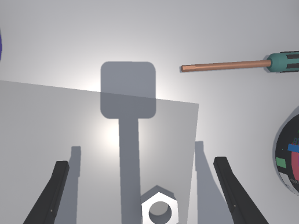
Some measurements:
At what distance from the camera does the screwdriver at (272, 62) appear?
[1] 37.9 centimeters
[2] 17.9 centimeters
[2] 17.9 centimeters
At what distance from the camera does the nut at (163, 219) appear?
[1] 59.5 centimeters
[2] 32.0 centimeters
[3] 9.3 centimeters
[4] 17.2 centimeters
[4] 17.2 centimeters
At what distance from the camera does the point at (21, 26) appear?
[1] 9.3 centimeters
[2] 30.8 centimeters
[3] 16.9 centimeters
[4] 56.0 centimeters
[3] 16.9 centimeters
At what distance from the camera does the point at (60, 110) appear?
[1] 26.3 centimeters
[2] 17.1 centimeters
[2] 17.1 centimeters
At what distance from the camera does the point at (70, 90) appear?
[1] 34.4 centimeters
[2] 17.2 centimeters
[2] 17.2 centimeters
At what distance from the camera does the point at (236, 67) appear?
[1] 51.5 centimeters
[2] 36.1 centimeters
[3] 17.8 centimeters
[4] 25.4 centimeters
[3] 17.8 centimeters
